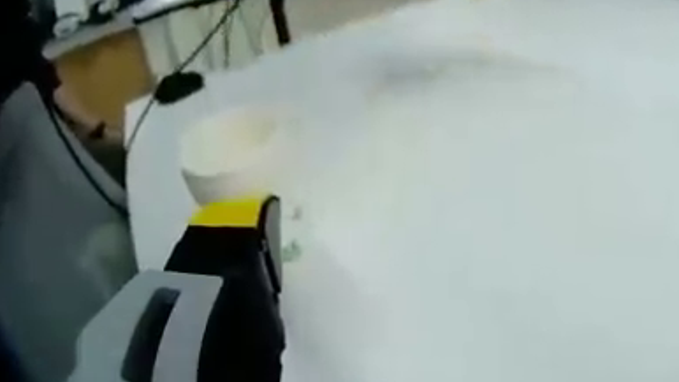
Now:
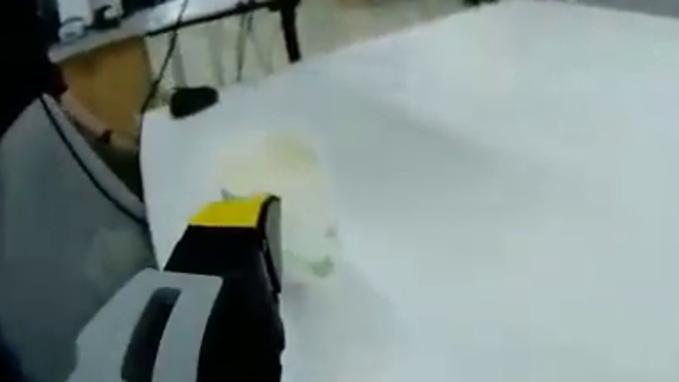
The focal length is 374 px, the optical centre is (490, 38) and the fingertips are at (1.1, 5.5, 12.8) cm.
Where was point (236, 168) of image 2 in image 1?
[217, 151]
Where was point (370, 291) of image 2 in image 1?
[344, 275]
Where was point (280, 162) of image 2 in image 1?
[259, 144]
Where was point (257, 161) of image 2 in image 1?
[239, 143]
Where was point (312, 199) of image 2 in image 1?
[288, 181]
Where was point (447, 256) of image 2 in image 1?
[429, 239]
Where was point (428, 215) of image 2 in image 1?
[411, 196]
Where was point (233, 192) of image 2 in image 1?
[198, 173]
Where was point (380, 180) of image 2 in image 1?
[364, 160]
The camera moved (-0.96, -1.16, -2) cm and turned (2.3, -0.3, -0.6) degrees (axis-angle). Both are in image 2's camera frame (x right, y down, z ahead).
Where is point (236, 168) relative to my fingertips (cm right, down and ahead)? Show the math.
Match in image 1: (217, 151)
Lens distortion: too large to triangulate
Depth ≈ 18.7 cm
Right of the camera ≈ -16.2 cm
Down from the camera ≈ 8.2 cm
From the fingertips = (right, down, depth) - fingertips = (-16.2, 8.2, 18.7) - (1.1, 5.5, 12.8) = (-17.3, 2.7, 5.9) cm
Would the fingertips close on that exact spot? no
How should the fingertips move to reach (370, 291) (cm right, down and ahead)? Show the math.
Match in image 1: (344, 275)
Lens distortion: too large to triangulate
Depth ≈ 21.3 cm
Right of the camera ≈ -8.6 cm
Down from the camera ≈ 18.1 cm
From the fingertips = (right, down, depth) - fingertips = (-8.6, 18.1, 21.3) - (1.1, 5.5, 12.8) = (-9.7, 12.6, 8.5) cm
Would the fingertips close on that exact spot? no
